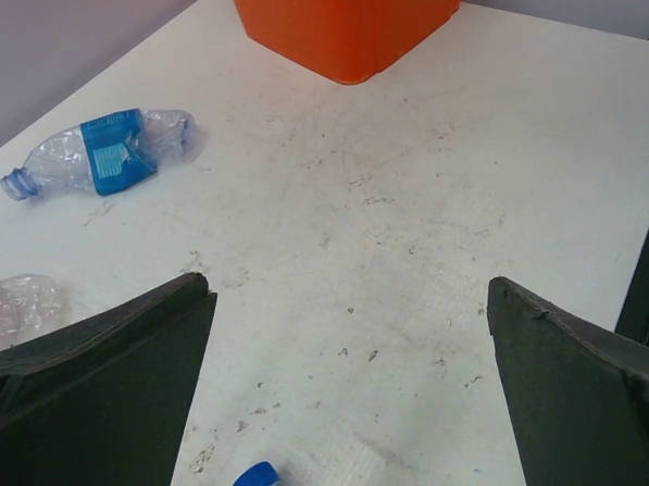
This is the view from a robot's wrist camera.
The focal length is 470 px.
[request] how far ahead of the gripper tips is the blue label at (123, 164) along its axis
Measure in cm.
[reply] 28.8
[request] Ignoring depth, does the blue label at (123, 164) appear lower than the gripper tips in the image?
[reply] No.
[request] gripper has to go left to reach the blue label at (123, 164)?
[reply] Yes.
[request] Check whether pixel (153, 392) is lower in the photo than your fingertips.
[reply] Yes.
